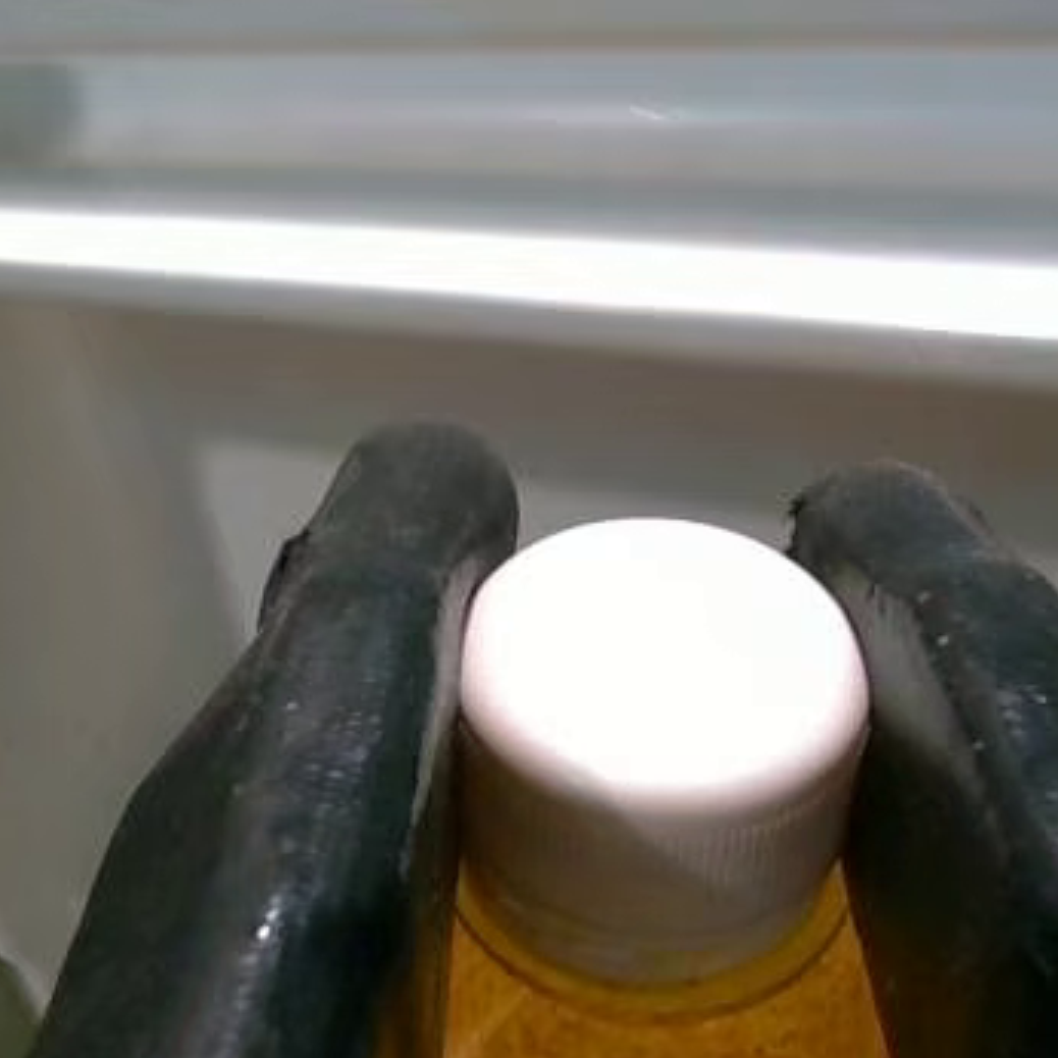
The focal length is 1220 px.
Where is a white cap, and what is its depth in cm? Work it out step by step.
Location: (662, 674)
Edge pixels: (665, 521), (665, 980)
Apparent size = 980 - 521 = 459 px
Real size ≈ 3.1 cm
Distance from the camera = focal length * real size / apparent size = 1220 * 3.1 / 459 = 8.2 cm
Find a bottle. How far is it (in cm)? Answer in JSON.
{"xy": [662, 1013], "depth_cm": 7.8}
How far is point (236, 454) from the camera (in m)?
0.306
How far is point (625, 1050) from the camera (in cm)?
8.0
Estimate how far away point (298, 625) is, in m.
0.069
